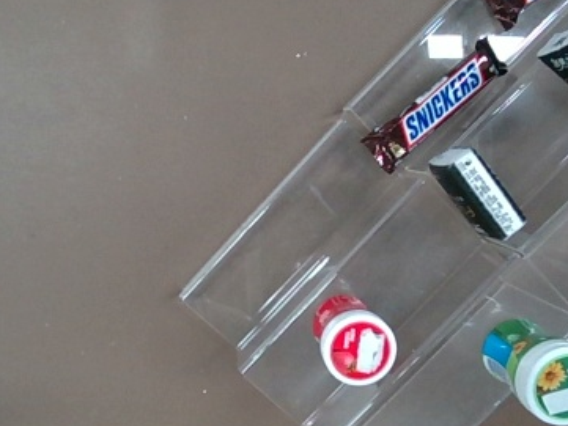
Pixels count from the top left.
Input: From where this photo was taken, how far away is the point at (269, 423)?
Output: The camera sees the point at (269, 423) at a depth of 0.605 m.
Input: Which is nearer to the camera, would you say: the point at (339, 330) or the point at (90, 62)?
Output: Weighing the point at (339, 330) against the point at (90, 62) for camera distance, the nearer is the point at (339, 330).
Input: Give the depth of the point at (33, 368) relative to the camera.
Output: The point at (33, 368) sits 0.593 m from the camera.
Input: The point at (342, 115) — depth?
Output: The camera sees the point at (342, 115) at a depth of 0.582 m.
